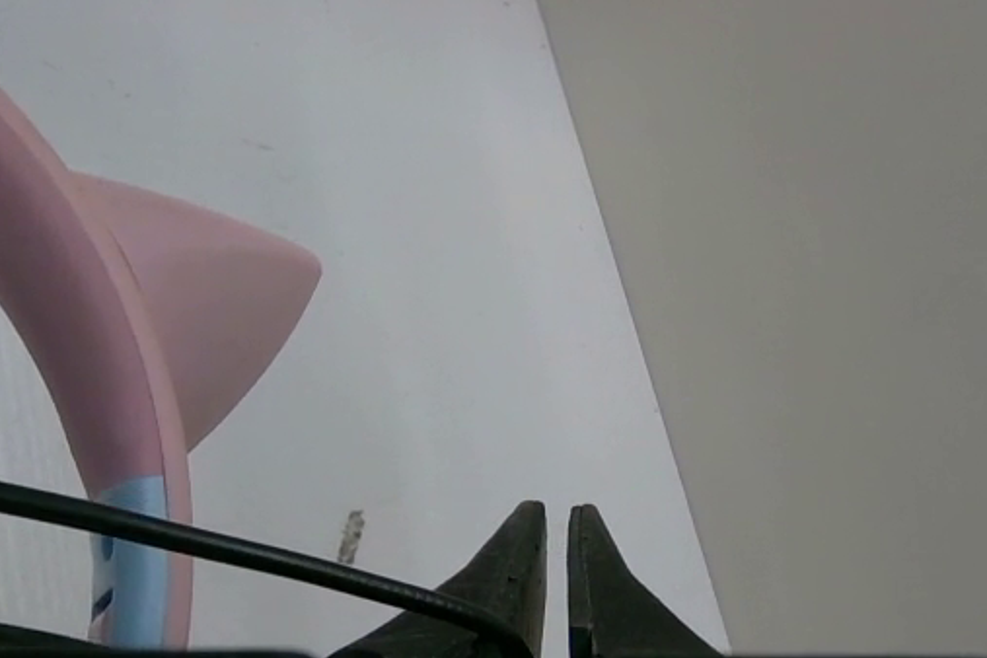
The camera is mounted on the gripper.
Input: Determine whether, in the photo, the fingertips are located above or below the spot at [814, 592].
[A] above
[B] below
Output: A
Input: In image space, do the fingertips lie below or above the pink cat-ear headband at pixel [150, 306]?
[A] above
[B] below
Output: B
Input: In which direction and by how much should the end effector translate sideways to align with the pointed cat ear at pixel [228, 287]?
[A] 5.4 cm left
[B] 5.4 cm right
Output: A
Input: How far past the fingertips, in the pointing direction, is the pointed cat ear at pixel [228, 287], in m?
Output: 0.017 m
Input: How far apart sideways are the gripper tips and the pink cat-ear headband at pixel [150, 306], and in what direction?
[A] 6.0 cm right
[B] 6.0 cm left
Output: B
